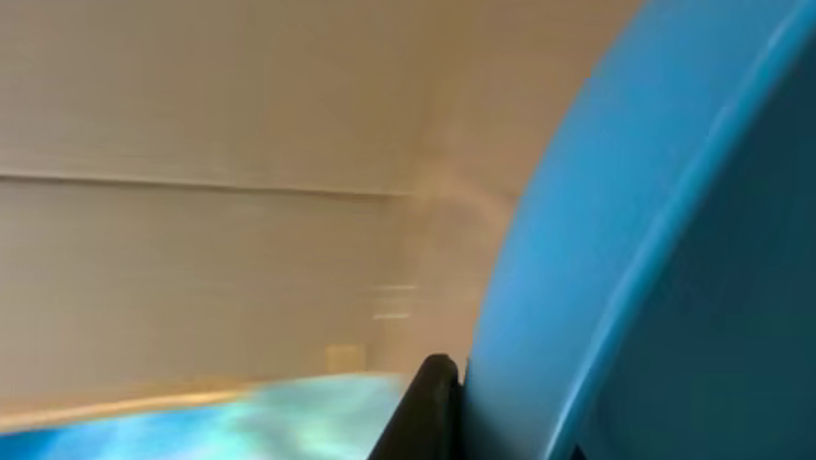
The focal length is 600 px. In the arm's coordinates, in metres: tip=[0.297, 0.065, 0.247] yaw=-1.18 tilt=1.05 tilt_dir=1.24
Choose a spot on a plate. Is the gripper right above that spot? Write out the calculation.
Plate: pixel (805, 211)
Going straight down, the gripper lands at: (625, 365)
Offset right in the image: about 0.025 m
Offset up in the image: about 0.031 m
Image right, in the arm's axes = (cos(yaw), sin(yaw)) = (cos(-1.18), sin(-1.18)) = (0.381, -0.925)
Image up, in the arm's axes = (-sin(yaw), cos(yaw)) = (0.925, 0.381)
Move = offset right * image right + offset up * image up = 0.025 * (0.381, -0.925) + 0.031 * (0.925, 0.381) = (0.038, -0.011) m
Target = tip + move = (0.297, 0.065) + (0.038, -0.011) = (0.335, 0.054) m
Length of the move = sqrt(0.038^2 + (-0.011)^2) = 0.040 m
Lined up (within 0.02 m)? 0.040 >= 0.02, so no
